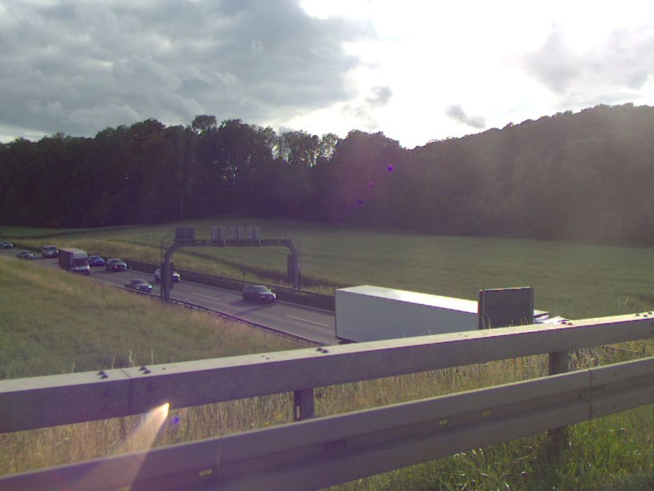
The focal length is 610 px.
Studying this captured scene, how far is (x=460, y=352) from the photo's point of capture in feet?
99.9

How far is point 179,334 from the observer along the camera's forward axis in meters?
32.3

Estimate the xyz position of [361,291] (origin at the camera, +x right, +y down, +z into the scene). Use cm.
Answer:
(204, 259, 3631)

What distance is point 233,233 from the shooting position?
5663cm

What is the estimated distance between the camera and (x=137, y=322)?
36300mm

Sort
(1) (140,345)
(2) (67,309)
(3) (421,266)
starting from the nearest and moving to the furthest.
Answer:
(1) (140,345) → (2) (67,309) → (3) (421,266)

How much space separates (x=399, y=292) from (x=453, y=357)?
4803mm

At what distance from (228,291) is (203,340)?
30.4m

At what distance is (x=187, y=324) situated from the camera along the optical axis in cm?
3716

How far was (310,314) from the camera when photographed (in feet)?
159

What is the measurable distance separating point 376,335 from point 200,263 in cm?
4610

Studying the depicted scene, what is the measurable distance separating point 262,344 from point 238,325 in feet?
15.4

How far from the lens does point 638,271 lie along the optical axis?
69187mm

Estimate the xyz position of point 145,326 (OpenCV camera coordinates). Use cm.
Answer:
(-1046, 447, 3521)

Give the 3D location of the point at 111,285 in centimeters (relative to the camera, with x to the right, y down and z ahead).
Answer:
(-1998, 356, 5676)

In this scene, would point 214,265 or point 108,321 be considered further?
point 214,265

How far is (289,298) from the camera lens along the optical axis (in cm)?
5637

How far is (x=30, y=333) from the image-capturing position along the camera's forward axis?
105ft

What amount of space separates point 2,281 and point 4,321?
2031 cm

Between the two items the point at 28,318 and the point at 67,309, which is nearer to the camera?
the point at 28,318

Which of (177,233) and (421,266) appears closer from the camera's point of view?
(177,233)

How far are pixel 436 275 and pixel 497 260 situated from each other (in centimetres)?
1647

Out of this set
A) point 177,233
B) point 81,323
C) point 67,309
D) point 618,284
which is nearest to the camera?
point 81,323
